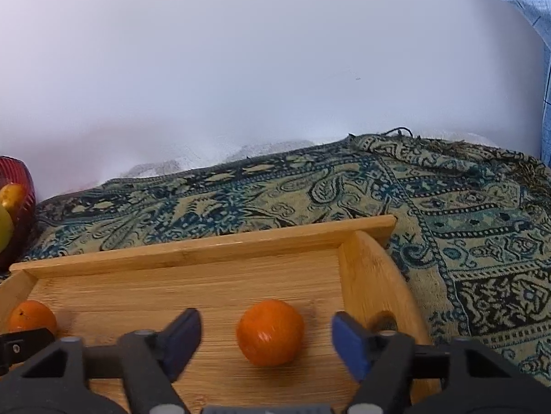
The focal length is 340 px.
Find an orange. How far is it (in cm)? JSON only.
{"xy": [270, 330], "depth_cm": 16.6}
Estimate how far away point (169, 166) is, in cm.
50.3
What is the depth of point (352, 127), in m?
0.458
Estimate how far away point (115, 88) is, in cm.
44.8
